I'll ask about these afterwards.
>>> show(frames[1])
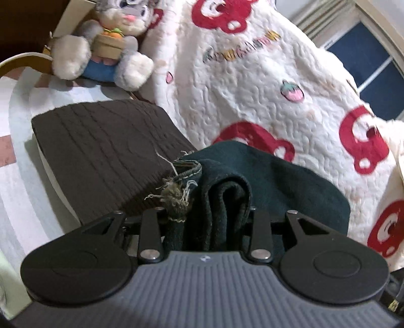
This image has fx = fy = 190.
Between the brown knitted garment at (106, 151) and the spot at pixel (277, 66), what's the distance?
~47.5 centimetres
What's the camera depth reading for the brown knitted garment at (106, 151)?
~26.7 centimetres
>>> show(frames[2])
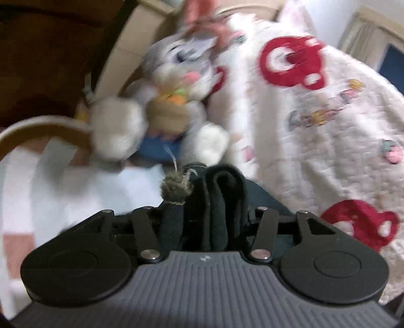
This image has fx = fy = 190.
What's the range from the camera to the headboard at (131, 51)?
~42.2 centimetres
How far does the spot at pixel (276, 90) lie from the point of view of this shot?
~49.4 centimetres
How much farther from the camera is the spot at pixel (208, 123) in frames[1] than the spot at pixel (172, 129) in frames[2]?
16.9 centimetres
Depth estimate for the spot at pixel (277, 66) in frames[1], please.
~46.0 centimetres
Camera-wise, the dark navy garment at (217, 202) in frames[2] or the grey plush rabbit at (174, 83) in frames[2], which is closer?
The dark navy garment
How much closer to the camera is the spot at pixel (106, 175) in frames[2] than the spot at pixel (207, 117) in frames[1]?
16.6 centimetres
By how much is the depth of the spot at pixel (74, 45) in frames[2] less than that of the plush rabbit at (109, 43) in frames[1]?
19.0 centimetres
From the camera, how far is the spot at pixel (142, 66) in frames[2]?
~41.0 centimetres
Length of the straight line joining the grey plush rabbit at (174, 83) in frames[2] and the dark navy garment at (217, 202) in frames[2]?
~35.7 centimetres
